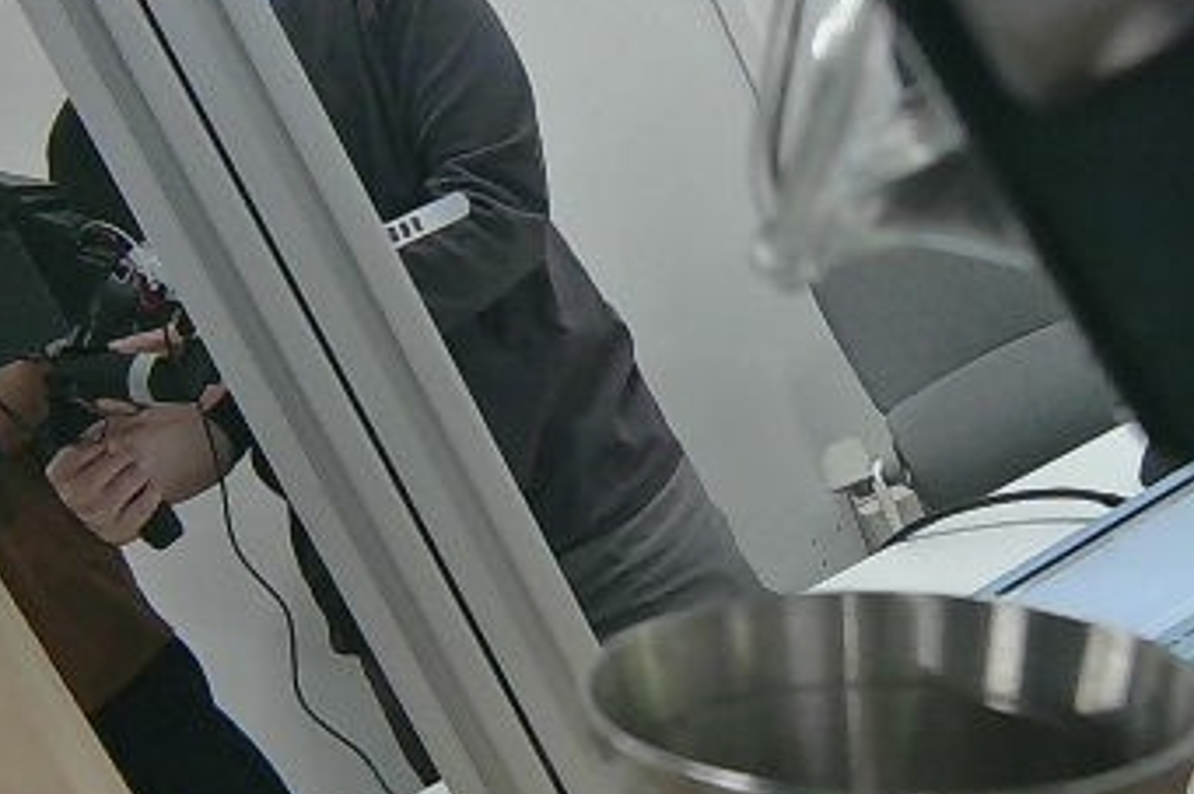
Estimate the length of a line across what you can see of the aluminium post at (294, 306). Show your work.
Real span ≈ 5.9 cm
Opposite edges: (216, 348), (392, 255)
Span in pixels = √((392 - 216)² + (348 - 255)²) = 199 px
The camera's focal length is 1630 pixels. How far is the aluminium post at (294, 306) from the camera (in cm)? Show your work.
Distance from the camera = focal length × real span / span in pixels = 1630 × 5.9 / 199 = 48.3 cm
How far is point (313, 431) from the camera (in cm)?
49.3
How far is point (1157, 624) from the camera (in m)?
0.91
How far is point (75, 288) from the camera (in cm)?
108.0
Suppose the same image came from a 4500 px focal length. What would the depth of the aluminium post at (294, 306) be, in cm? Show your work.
Distance from the camera = focal length × real span / span in pixels = 4500 × 5.9 / 199 = 133.4 cm
